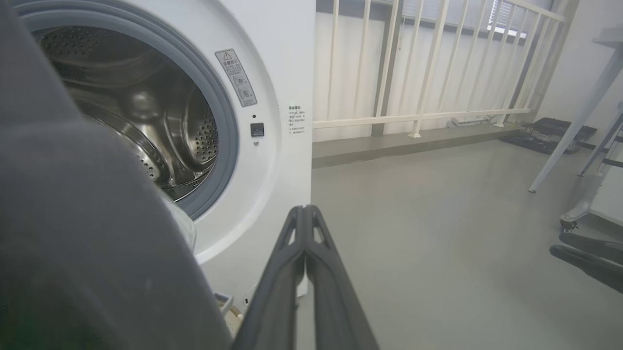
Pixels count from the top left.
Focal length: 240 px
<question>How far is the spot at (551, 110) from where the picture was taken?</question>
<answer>2.04 metres</answer>
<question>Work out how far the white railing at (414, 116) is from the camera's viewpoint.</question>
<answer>1.60 metres</answer>
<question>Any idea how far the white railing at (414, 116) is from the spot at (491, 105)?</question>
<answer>0.79 metres</answer>
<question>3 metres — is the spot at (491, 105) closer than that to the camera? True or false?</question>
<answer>True</answer>
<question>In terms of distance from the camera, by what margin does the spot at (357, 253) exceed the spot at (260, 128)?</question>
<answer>0.38 metres</answer>
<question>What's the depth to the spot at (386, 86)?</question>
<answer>1.46 metres</answer>
